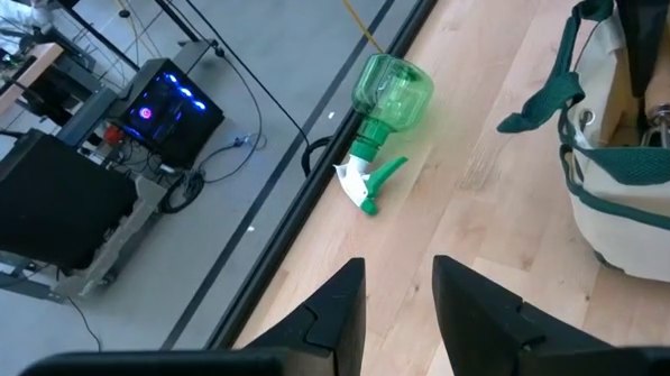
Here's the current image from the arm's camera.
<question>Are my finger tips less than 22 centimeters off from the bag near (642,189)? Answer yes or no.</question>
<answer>Yes.</answer>
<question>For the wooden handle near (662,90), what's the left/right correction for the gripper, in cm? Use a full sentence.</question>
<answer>Seen from the wrist camera, the wooden handle near (662,90) is offset from the fingertips by 17.1 centimeters to the right.</answer>
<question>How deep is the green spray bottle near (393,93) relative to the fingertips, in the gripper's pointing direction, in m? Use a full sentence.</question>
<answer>For the fingertips to be even with the green spray bottle near (393,93), the arm must advance 0.325 meters.</answer>
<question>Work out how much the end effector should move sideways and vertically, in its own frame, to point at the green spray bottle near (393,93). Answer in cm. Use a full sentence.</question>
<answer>It's 2.3 centimeters to the right and 3.5 centimeters up in the gripper's frame.</answer>
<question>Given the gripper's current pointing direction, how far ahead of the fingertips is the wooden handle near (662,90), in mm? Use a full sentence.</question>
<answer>To be level with the wooden handle near (662,90), the gripper must still advance 132 millimeters.</answer>
